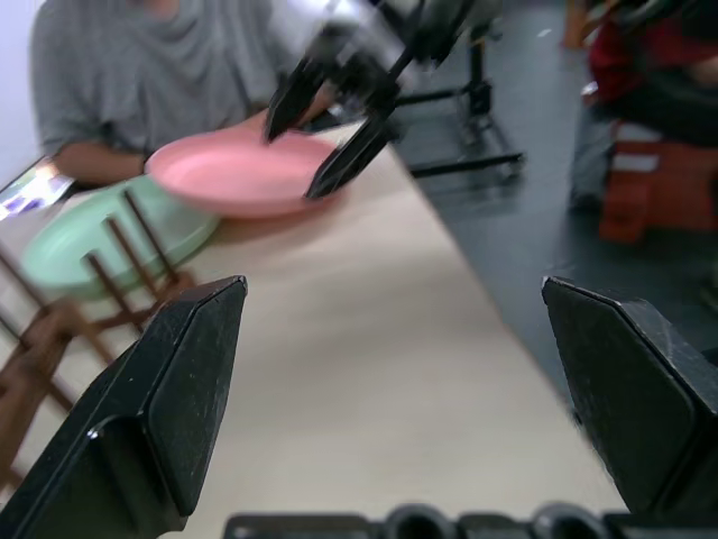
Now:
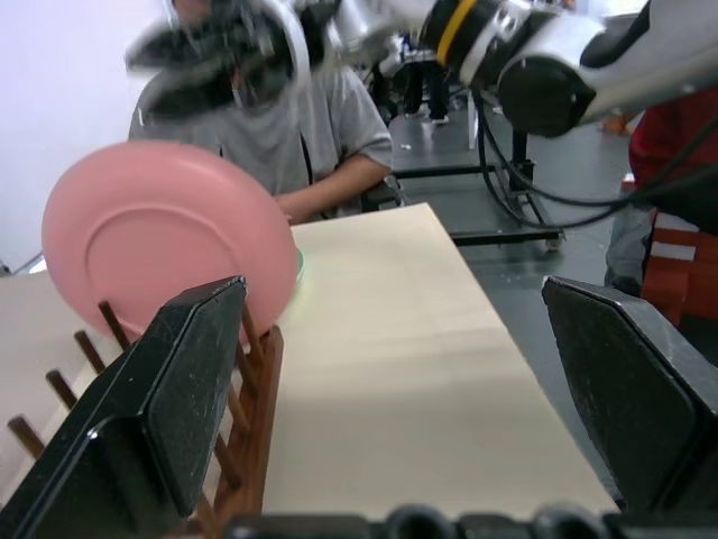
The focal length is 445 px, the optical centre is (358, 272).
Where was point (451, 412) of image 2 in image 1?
[397, 351]
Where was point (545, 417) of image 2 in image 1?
[503, 345]
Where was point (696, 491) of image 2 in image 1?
on the gripper
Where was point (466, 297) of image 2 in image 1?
[413, 220]
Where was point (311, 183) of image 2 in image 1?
[249, 116]
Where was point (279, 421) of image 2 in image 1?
hidden
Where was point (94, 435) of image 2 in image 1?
on the gripper
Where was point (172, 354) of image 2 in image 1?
on the gripper
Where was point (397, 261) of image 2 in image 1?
hidden
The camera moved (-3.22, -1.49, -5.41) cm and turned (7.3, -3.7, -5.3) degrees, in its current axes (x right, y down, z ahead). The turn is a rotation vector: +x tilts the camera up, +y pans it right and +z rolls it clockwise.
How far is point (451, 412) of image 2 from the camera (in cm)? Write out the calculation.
In image 1: (397, 351)
Lens distortion: small
Without the rotation = (397, 351) rotated by (-7.3, 3.7, 5.3) degrees = (417, 417)
Shift in x = 417 - 451 = -34 px
Pixels from centre = 417 - 358 = 59 px
Depth = (focal length · move right - pixels from centre · move ahead) / shift = (445 · (-3.22) - 59 · (-5.41)) / (-34) = (-1432.9 - (-319.19)) / (-34) = -1113.71 / (-34) = 32.8 cm
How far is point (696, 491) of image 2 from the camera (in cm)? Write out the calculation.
In image 1: it moves with the camera, so can't triangulate
Depth by eye ≈ 6.2 cm
